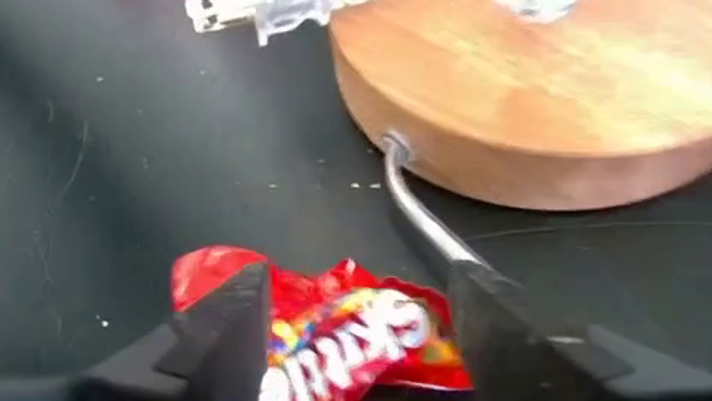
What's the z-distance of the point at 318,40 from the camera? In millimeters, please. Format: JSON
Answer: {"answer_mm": 188}
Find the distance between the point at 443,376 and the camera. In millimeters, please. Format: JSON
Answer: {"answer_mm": 117}
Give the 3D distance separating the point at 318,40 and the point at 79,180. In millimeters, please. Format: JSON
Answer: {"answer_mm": 105}
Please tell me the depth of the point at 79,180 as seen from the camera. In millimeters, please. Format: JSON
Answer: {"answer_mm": 170}
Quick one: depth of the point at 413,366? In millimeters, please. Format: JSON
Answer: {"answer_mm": 114}
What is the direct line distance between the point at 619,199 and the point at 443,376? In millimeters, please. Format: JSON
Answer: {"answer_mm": 70}
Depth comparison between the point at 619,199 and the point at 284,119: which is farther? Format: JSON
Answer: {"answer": "point at 284,119"}
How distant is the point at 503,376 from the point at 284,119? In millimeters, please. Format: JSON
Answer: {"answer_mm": 117}
